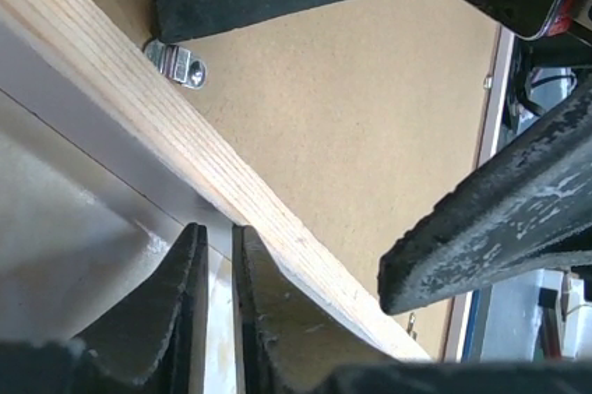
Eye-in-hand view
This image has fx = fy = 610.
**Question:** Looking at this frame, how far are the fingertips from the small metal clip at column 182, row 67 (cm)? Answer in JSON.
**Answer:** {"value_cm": 4.3}

